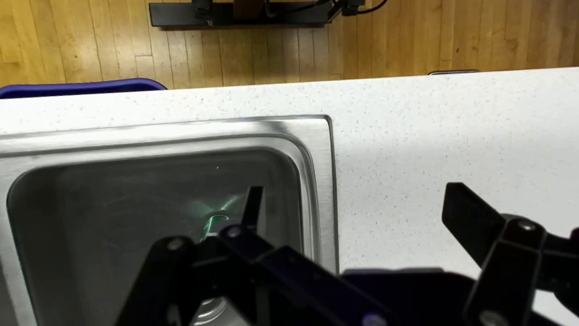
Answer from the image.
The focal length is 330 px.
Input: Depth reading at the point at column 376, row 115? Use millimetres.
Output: 451
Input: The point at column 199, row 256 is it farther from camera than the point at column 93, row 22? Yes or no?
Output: no
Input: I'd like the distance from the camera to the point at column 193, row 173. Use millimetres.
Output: 550
